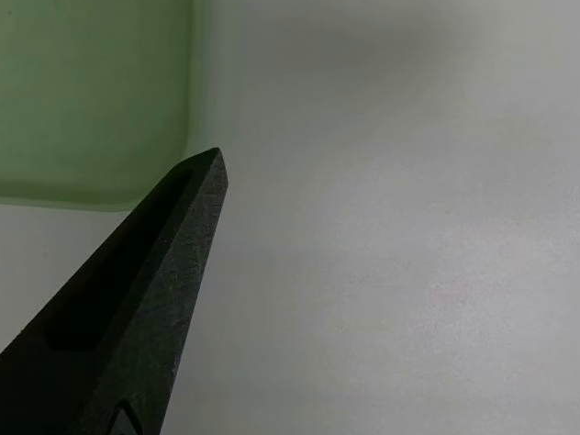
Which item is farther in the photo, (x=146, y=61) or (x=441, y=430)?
(x=441, y=430)

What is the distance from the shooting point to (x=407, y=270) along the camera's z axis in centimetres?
25.4

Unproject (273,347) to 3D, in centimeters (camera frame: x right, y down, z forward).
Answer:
(-0.6, 5.7, 26.7)

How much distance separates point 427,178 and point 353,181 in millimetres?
31

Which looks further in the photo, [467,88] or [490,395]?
[490,395]

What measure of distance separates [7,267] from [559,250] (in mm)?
233

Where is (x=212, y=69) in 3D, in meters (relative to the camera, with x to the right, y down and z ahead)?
(-0.030, -0.059, 0.245)

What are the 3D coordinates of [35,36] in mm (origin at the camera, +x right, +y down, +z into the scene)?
(-96, -70, 248)

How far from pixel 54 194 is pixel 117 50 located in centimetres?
6.3

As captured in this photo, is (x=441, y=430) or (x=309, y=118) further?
(x=441, y=430)

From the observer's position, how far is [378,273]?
0.837 ft

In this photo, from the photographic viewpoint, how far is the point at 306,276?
0.850 feet

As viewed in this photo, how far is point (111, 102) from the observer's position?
0.25 metres

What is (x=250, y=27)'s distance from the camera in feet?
0.79

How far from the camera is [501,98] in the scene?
0.23 meters

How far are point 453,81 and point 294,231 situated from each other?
9.1cm

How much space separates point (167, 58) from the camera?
0.802 ft

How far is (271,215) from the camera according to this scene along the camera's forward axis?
255 mm

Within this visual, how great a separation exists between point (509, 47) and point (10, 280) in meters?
0.23

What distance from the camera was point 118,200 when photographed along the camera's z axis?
0.848ft

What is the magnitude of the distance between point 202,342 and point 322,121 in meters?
0.11
